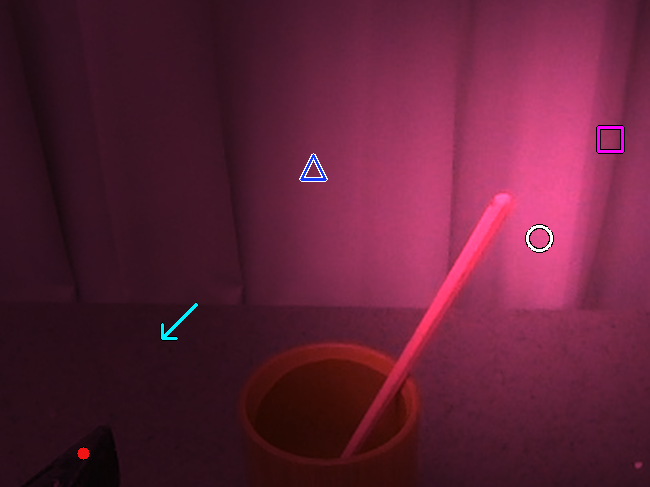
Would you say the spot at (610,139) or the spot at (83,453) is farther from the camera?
the spot at (610,139)

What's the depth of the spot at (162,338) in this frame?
roughly 0.601 m

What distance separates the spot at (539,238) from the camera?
roughly 0.616 m

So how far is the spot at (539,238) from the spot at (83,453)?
roughly 0.563 m

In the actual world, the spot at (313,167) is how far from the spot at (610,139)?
roughly 0.242 m

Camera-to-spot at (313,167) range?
roughly 0.591 m

